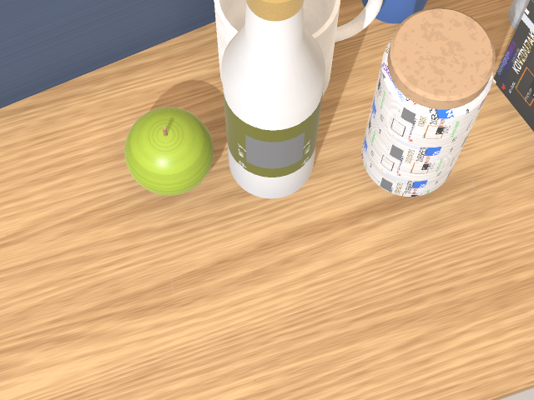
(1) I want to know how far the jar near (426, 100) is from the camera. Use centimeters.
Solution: 56.6 cm
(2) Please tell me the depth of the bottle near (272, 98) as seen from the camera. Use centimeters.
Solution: 56.5 cm
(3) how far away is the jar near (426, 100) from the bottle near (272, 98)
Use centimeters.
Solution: 8.6 cm
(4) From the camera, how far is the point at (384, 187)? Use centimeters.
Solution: 69.6 cm
